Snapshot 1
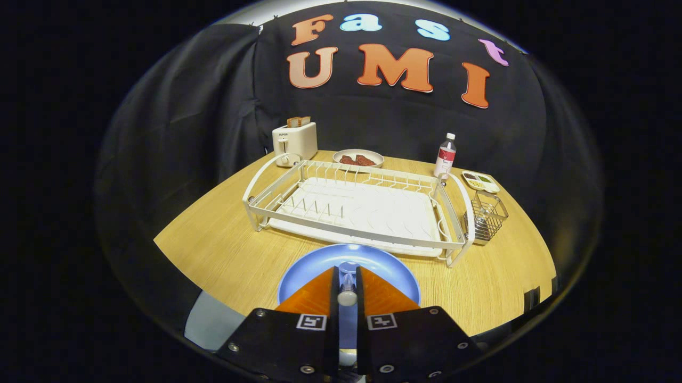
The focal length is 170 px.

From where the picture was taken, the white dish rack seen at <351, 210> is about 378mm away.
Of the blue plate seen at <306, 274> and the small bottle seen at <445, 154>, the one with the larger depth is the small bottle.
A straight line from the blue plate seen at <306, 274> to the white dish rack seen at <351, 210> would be 194mm long.
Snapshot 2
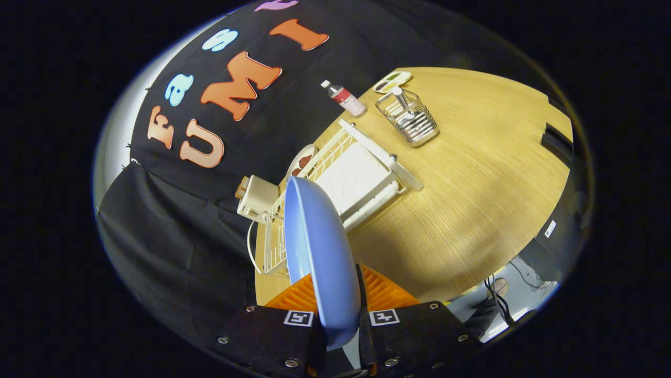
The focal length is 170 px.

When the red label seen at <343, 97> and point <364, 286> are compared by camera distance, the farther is the red label seen at <343, 97>.
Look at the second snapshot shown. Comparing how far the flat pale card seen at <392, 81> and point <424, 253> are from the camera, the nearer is point <424, 253>.
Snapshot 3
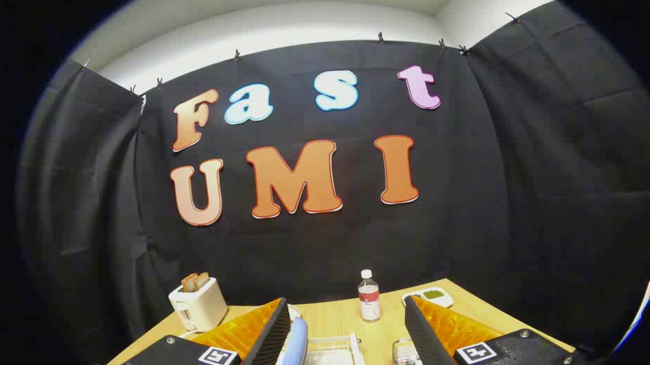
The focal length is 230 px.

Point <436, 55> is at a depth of 904mm.
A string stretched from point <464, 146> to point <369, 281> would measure 742mm.
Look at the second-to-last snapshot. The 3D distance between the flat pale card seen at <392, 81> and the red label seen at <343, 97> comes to 242mm.
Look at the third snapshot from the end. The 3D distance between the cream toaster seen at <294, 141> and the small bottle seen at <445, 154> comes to 501mm.
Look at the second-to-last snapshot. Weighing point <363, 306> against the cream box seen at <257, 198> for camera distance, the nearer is point <363, 306>.
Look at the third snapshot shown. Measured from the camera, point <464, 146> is 838mm away.
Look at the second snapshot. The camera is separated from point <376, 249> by 251mm.
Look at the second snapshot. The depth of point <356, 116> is 536mm.
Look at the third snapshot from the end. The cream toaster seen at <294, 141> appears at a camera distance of 516mm.
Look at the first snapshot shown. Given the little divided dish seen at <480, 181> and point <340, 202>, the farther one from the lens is the little divided dish seen at <480, 181>.
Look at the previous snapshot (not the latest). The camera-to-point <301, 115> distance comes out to 706mm.
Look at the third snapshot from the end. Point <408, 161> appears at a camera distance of 726mm.
